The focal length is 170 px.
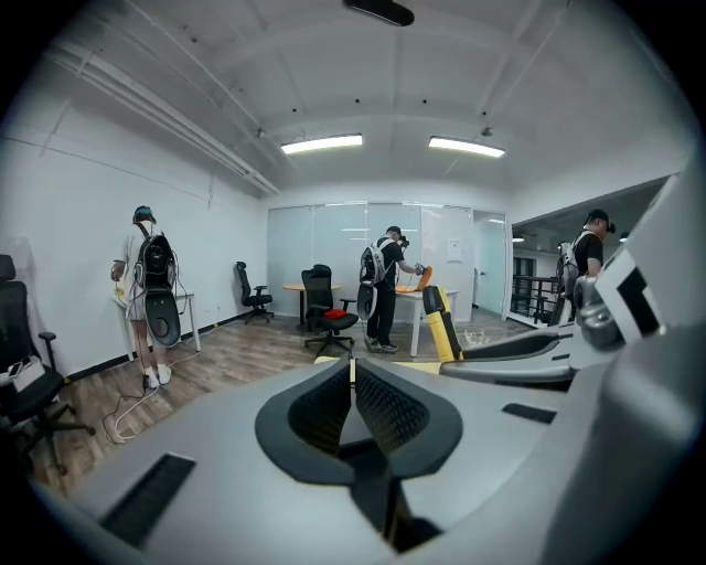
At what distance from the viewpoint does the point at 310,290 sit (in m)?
2.071

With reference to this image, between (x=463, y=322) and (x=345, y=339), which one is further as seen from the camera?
(x=463, y=322)

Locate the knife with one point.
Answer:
(444, 327)

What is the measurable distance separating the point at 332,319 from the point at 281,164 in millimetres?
3744

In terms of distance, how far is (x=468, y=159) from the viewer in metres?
2.934

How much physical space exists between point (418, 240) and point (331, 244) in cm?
182.6

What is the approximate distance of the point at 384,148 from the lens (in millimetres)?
3106

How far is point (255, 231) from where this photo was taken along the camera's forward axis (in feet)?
11.387

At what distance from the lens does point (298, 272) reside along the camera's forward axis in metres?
3.572

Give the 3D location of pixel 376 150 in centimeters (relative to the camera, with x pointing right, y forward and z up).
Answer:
(56.1, 318.9, 294.8)

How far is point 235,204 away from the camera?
9.278ft

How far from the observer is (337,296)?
11.475 ft

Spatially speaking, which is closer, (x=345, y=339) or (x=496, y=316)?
(x=345, y=339)

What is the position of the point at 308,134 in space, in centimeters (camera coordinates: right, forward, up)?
(-87.3, 265.5, 295.4)

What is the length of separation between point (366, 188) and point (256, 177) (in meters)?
2.250

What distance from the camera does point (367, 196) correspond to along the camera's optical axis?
3.338 meters

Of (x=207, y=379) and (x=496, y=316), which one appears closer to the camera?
(x=207, y=379)

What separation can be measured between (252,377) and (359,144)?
10.999 feet
